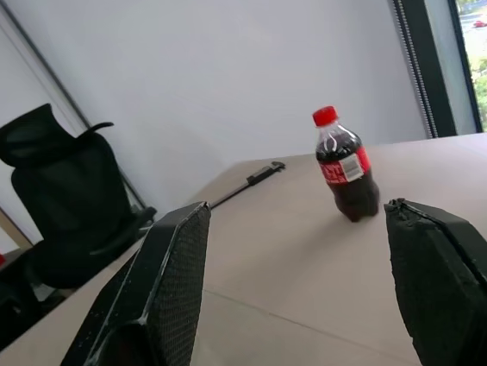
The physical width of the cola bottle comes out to six centimetres.
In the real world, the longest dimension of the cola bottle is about fifteen centimetres.
